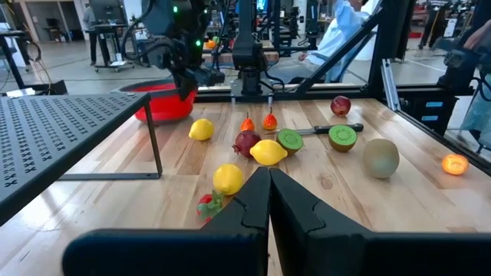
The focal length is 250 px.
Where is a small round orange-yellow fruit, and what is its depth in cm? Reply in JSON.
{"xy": [454, 162], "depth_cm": 37.5}
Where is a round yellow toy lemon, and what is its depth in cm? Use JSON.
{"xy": [227, 175], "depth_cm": 34.8}
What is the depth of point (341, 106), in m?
0.603
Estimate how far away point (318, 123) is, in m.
0.585
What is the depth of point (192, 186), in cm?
38.1
